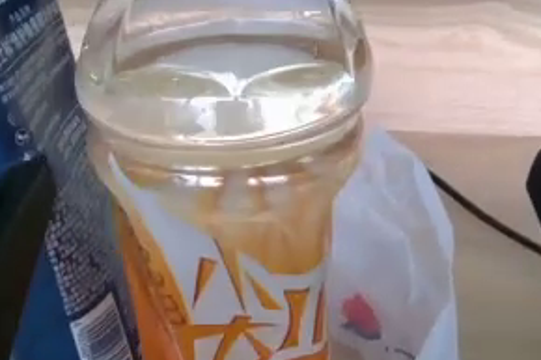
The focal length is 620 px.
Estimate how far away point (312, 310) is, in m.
0.143
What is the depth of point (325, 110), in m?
0.115
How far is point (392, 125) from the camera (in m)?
0.495
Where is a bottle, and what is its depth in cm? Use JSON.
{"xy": [226, 64], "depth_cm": 11.1}
